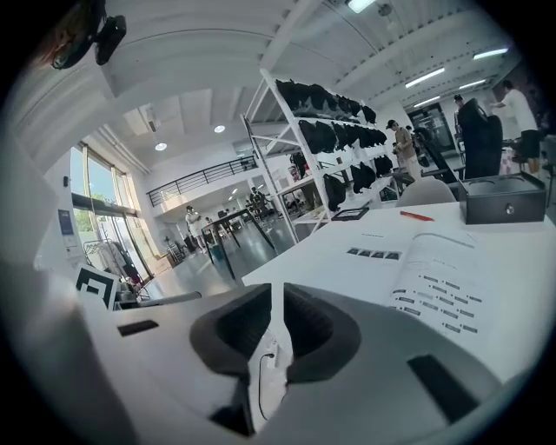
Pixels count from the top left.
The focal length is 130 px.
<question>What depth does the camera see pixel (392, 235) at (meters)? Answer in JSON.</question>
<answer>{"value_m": 0.27}</answer>
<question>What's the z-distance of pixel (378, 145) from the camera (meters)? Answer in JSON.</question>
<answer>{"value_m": 1.48}</answer>
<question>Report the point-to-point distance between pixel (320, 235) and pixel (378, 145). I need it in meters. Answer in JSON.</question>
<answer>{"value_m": 1.96}</answer>
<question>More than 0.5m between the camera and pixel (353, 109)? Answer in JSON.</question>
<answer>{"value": true}</answer>
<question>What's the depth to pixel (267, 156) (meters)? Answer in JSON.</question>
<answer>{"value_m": 1.29}</answer>
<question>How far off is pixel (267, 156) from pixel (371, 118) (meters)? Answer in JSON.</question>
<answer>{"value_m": 1.78}</answer>
